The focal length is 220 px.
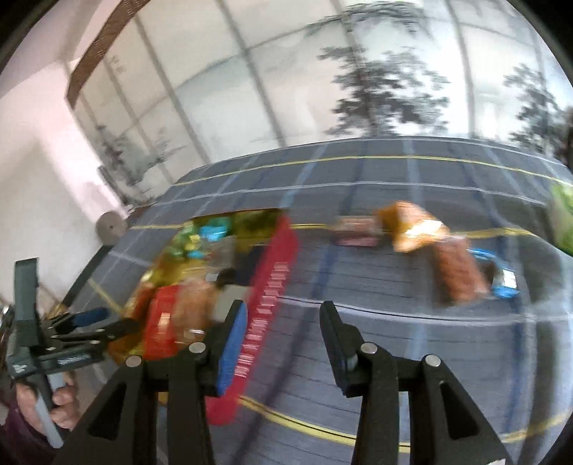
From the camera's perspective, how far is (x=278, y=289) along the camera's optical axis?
218 millimetres

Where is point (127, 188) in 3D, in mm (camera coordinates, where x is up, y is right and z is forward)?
(471, -1580, 1765)

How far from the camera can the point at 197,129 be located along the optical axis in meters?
1.132

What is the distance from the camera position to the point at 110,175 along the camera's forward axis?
171.8 cm

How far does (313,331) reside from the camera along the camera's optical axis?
0.182 m

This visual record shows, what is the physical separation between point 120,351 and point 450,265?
0.384 m

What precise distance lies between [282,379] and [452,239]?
21.6 centimetres

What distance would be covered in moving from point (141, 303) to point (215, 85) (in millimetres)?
1115

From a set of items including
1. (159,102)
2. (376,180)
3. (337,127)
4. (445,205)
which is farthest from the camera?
(159,102)

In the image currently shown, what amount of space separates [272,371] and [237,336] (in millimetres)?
104

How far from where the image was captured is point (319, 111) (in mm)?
896

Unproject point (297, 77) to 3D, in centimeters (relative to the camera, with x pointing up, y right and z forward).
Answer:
(69.5, 5.1, 80.6)

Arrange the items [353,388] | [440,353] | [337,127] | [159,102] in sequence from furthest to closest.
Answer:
[159,102] > [337,127] > [440,353] > [353,388]

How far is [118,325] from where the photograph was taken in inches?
6.46

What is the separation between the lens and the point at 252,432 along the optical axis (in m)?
0.120

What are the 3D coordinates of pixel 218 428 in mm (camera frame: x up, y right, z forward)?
(-167, -58, 126)

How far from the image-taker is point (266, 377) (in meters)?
0.159

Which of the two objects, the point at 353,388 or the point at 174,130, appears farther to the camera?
the point at 174,130

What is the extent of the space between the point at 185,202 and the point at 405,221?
0.515m

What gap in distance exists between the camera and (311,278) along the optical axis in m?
0.229

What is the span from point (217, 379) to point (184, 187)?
0.684 m

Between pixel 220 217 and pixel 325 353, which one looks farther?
pixel 220 217

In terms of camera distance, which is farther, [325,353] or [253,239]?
[253,239]
